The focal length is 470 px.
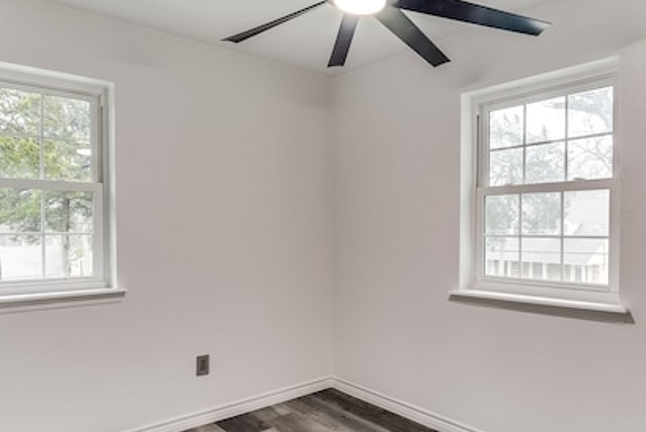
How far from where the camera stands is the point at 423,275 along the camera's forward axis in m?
3.01

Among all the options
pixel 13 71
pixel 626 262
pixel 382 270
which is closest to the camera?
pixel 626 262

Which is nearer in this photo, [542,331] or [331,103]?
[542,331]

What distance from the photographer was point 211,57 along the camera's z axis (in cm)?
323

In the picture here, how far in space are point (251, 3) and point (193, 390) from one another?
7.60 feet

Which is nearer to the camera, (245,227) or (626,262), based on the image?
(626,262)

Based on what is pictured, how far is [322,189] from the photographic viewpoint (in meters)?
3.72

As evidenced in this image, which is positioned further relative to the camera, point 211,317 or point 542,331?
point 211,317

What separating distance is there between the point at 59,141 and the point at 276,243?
1429 millimetres

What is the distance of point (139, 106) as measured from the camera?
9.65 feet

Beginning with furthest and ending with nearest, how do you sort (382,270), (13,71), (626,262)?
1. (382,270)
2. (13,71)
3. (626,262)

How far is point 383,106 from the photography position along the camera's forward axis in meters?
3.33

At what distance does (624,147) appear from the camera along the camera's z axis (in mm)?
2100

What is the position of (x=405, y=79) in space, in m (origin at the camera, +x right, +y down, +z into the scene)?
(0.56, -0.89, 3.17)

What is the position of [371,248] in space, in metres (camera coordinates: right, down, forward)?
(0.36, 0.24, 3.41)

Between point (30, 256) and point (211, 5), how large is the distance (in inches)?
65.0

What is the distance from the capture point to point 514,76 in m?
2.53

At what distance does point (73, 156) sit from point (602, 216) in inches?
113

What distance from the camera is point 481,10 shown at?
1722 millimetres

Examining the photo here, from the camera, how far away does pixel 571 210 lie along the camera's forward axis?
92.6 inches

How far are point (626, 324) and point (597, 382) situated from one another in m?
0.32

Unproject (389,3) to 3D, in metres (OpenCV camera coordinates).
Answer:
(0.24, -0.74, 1.71)

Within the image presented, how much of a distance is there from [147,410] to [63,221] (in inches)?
47.5
